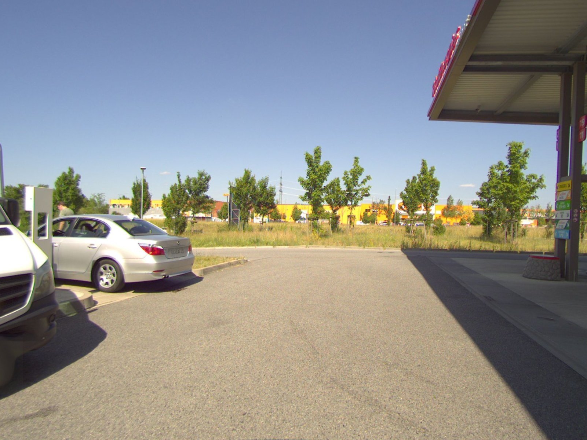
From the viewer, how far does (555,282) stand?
363 inches

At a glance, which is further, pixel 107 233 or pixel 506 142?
pixel 506 142

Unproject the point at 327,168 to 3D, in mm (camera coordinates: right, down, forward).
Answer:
(2350, -3495, 25755)

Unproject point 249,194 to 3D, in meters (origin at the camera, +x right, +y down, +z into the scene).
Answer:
(-3.76, -2.05, 30.39)

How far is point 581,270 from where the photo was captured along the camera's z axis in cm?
1117

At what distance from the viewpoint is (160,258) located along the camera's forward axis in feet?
22.8

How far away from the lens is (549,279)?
955 cm

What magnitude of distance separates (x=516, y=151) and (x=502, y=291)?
60.2 feet

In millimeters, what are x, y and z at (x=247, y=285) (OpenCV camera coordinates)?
(-1051, 1419, 8124)

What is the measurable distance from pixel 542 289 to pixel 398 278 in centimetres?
308

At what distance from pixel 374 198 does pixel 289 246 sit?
58.7 meters

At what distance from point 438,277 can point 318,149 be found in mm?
17900

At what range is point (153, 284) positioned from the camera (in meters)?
7.83

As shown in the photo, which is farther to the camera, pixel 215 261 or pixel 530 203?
pixel 530 203

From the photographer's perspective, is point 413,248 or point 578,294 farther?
point 413,248

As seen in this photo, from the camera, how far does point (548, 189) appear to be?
33.4 feet

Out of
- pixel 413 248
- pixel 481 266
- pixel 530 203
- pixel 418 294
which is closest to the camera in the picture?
pixel 418 294

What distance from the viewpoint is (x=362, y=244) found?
2139 cm

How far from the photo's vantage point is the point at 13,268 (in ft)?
9.92

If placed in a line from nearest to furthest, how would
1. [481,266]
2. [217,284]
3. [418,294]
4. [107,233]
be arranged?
[107,233], [418,294], [217,284], [481,266]

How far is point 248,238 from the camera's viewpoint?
2338cm

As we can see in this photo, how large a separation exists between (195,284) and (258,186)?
27.7 meters

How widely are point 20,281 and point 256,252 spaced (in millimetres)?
13752
